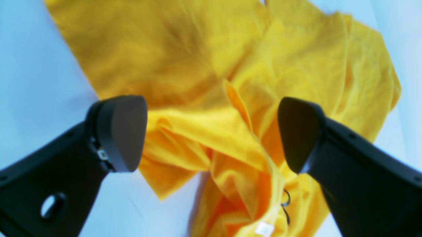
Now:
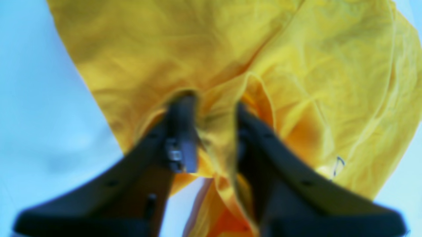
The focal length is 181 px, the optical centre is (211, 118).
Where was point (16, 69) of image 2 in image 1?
[45, 95]
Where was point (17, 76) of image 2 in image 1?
[46, 101]
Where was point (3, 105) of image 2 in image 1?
[35, 125]
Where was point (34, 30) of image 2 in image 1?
[58, 64]
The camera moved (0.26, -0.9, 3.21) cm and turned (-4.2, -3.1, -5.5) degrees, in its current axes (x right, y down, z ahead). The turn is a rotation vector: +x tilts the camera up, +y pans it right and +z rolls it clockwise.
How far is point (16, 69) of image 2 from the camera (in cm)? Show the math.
Match in image 1: (45, 95)
Lens distortion: too large to triangulate
Estimated depth ≈ 10.7 cm
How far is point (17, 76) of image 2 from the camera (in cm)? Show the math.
Match in image 1: (46, 101)
Lens distortion: small
Without the rotation = (46, 101) rotated by (4.2, 3.1, 5.5) degrees = (64, 74)
Shift in x = 64 - 17 = 47 px
Pixels from centre = 64 - 211 = -147 px
Depth = (focal length * move right - pixels from centre * move ahead) / shift = (181 * 0.26 - (-147) * 3.21) / 47 = (47.06 - (-471.87)) / 47 = 518.93 / 47 = 11.0 cm
